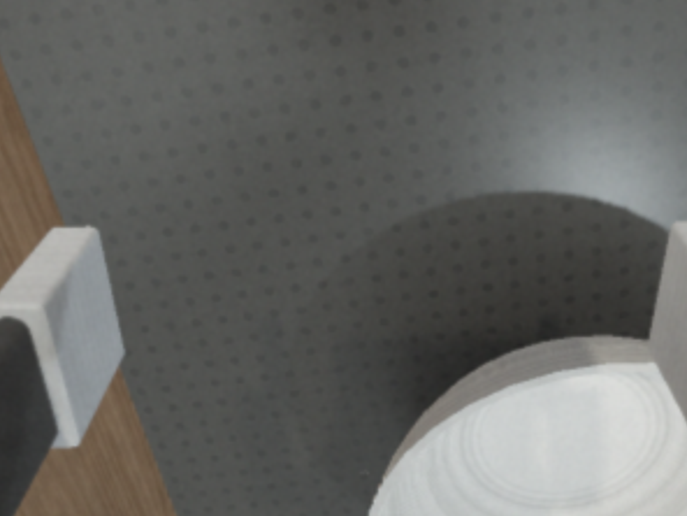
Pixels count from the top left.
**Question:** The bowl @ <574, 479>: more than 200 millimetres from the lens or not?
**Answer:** yes

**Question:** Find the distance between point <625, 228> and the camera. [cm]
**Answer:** 22.5 centimetres

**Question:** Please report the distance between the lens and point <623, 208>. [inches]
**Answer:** 8.7 inches

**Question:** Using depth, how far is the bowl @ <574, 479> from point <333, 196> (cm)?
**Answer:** 15.8 centimetres

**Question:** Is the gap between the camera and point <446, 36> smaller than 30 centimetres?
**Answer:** yes

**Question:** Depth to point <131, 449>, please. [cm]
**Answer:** 107.0 centimetres

